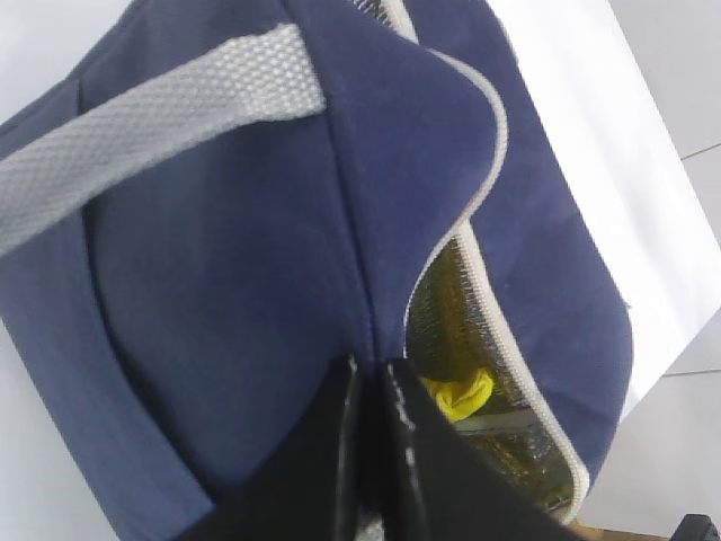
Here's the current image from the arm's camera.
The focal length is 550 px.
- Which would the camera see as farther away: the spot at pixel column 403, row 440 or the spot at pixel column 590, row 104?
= spot at pixel column 590, row 104
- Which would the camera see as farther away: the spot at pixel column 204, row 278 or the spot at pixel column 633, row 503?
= spot at pixel column 633, row 503
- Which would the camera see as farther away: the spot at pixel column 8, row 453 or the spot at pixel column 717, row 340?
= spot at pixel column 717, row 340
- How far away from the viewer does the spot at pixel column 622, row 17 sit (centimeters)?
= 80.8
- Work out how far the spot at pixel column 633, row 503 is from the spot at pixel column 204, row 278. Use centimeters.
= 130.7
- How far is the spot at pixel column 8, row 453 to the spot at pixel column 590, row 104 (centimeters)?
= 66.5
